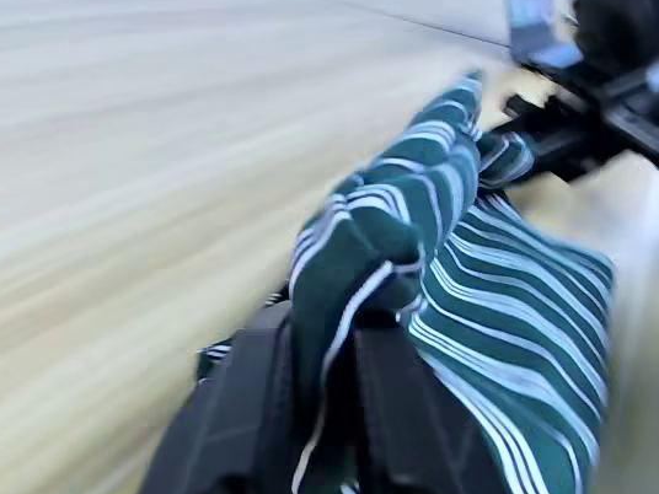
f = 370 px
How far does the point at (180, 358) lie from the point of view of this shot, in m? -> 0.165
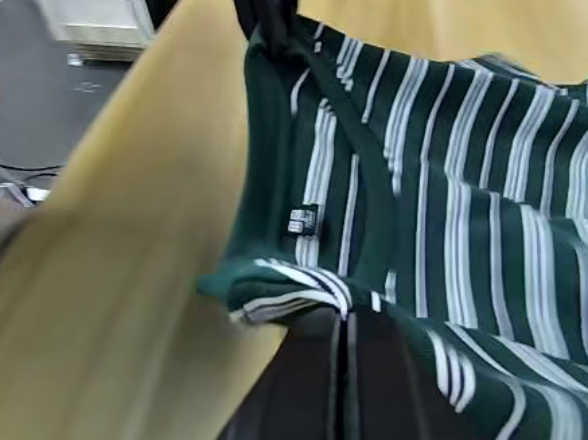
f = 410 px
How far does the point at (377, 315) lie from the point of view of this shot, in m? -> 0.083
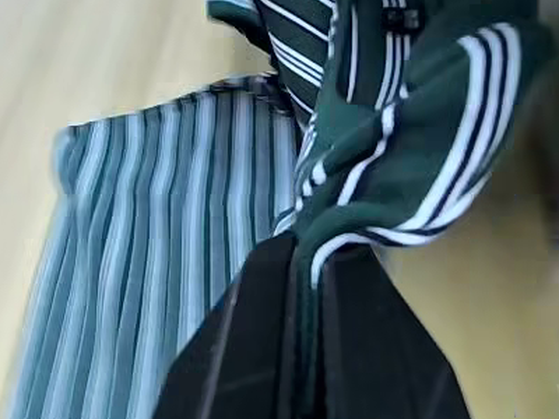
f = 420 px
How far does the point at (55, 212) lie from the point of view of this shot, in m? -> 0.361
